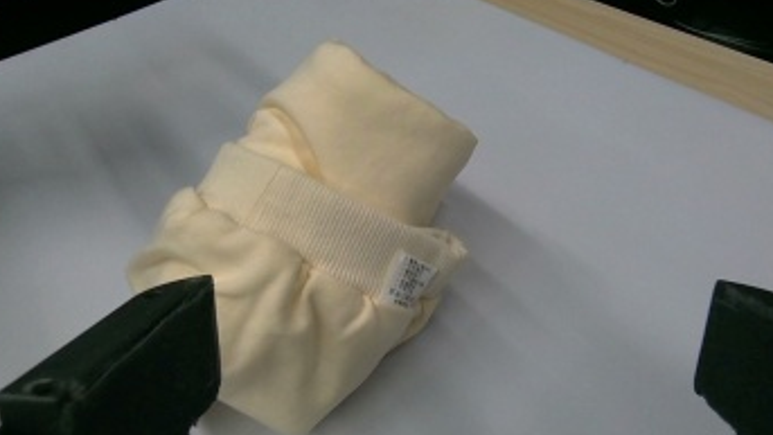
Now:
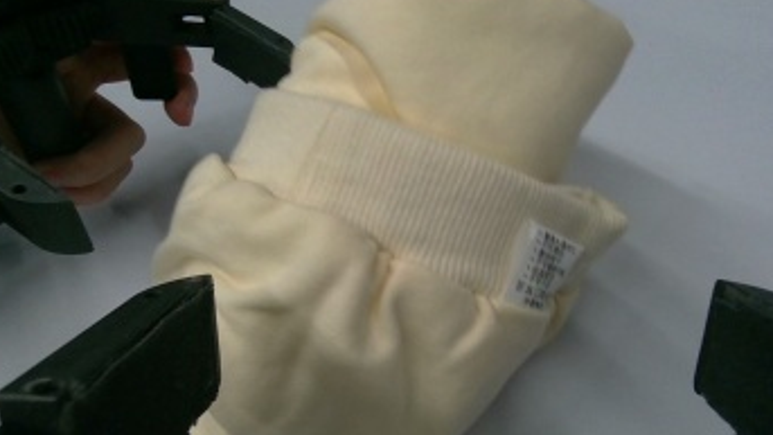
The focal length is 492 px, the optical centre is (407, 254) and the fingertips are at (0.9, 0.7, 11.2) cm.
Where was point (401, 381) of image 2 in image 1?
[311, 347]
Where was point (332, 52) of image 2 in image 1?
[279, 125]
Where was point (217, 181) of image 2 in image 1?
[194, 208]
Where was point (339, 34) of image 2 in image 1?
[284, 112]
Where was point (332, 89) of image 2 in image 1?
[278, 150]
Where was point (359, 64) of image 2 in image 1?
[297, 137]
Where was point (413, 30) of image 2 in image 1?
[335, 123]
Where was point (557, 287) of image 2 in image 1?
[420, 293]
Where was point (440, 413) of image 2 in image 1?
[336, 371]
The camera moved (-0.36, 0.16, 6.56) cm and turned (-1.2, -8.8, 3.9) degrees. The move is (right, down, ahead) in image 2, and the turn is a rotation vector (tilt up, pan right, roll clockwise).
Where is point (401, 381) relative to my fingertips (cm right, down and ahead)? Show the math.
In image 1: (311, 347)
Lens distortion: small
With the camera's turn undone = (311, 347) rotated by (1.2, 8.8, -3.9) degrees = (394, 339)
Parallax in y = 339 - 381 = -42 px
Pixels from centre = 339 - 254 = 85 px
Depth = (focal length · move down - pixels from centre · move ahead) / parallax = (492 · 0.16 - 85 · 6.56) / (-42) = (78.72 - 557.6) / (-42) = -478.88 / (-42) = 11.4 cm
Right of the camera = (x - centre x) · depth / focal length = (401 - 407) · 11.4 / 492 = -0.1 cm
Down from the camera = (y - centre y) · depth / focal length = (381 - 254) · 11.4 / 492 = 2.9 cm
From the fingertips = (right, down, depth) - fingertips = (-0.1, 2.9, 11.4) - (0.9, 0.7, 11.2) = (-1.0, 2.2, 0.2) cm
Is that point where the fingertips would close? no
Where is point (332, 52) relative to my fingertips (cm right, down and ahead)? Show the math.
In image 1: (279, 125)
Lens distortion: small
With the camera's turn undone = (279, 125) rotated by (1.2, 8.8, -3.9) degrees = (348, 124)
Parallax in y = 124 - 52 = 72 px
Pixels from centre = 124 - 254 = -130 px
Depth = (focal length · move down - pixels from centre · move ahead) / parallax = (492 · 0.16 - (-130) · 6.56) / 72 = (78.72 - (-852.8)) / 72 = 931.52 / 72 = 12.9 cm
Right of the camera = (x - centre x) · depth / focal length = (332 - 407) · 12.9 / 492 = -2.0 cm
Down from the camera = (y - centre y) · depth / focal length = (52 - 254) · 12.9 / 492 = -5.3 cm
From the fingertips = (right, down, depth) - fingertips = (-2.0, -5.3, 12.9) - (0.9, 0.7, 11.2) = (-2.9, -6.0, 1.7) cm
Is that point where the fingertips would close? no
